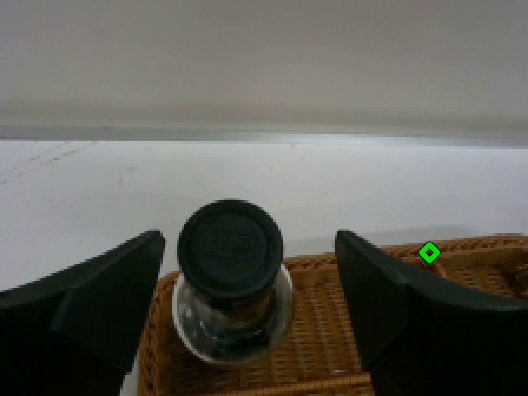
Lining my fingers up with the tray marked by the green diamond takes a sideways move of 17.0 cm to the right.
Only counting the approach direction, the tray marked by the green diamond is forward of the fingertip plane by 7.7 cm.
